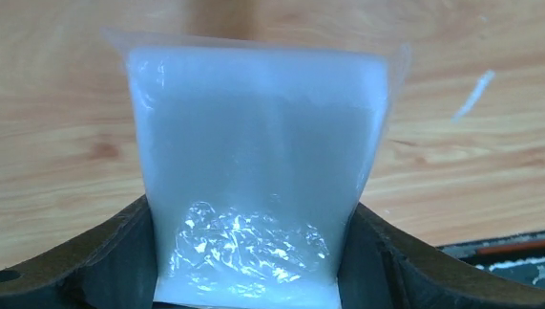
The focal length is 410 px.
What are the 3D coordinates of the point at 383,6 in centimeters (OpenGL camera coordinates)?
(5.4, 7.2, -20.3)

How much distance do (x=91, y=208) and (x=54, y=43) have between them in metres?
0.104

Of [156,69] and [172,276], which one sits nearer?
[156,69]

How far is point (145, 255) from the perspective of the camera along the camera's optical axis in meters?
0.113

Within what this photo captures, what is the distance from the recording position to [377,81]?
11.1 centimetres

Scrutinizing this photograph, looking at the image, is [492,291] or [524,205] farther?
[524,205]

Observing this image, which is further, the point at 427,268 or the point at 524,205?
the point at 524,205

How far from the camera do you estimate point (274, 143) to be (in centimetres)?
11.4

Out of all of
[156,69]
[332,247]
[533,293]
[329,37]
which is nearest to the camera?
[533,293]

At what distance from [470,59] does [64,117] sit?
0.220 meters

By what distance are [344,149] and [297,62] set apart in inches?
1.08

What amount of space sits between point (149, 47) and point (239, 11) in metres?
0.102

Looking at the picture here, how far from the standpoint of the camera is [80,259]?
0.081m

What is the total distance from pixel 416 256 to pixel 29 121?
0.215 meters

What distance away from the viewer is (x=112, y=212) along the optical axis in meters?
0.258

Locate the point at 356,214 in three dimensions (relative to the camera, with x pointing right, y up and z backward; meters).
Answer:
(0.024, -0.017, -0.120)

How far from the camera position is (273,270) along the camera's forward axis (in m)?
0.130

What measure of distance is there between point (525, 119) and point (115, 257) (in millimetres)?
240

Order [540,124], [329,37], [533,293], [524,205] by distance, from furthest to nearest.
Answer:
1. [524,205]
2. [540,124]
3. [329,37]
4. [533,293]

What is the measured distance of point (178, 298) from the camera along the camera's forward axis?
13.2 centimetres

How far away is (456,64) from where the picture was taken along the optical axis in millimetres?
222

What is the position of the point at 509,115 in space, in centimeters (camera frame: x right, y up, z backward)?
(13.4, 2.2, -24.0)

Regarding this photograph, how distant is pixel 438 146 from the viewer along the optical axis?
248mm
